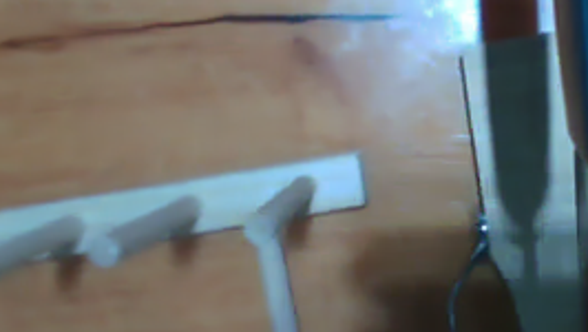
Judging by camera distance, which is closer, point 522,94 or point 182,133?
point 522,94

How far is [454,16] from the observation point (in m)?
0.37

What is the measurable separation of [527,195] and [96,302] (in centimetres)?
17.0

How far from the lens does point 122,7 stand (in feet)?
1.28

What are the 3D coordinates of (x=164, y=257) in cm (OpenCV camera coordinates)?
(-4.9, 3.5, 39.5)

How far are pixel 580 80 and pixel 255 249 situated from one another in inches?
9.10

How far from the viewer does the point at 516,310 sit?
1.208 feet

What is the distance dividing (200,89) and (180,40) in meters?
0.02

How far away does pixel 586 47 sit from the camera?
0.17 meters

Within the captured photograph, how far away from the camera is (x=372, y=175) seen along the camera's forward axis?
381 millimetres

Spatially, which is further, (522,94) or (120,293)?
(120,293)

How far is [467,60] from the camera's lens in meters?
0.37

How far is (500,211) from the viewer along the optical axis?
0.36m

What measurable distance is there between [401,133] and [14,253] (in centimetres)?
15.0

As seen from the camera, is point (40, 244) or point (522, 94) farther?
point (40, 244)

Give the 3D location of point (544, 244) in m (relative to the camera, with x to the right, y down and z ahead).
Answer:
(0.092, 0.029, 0.359)

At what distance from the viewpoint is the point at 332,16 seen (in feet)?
1.25

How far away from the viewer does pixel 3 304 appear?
0.41m

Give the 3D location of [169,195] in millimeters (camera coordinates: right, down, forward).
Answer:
(-47, 11, 390)

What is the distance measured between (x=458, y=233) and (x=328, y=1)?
101mm

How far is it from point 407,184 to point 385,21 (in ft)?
0.20
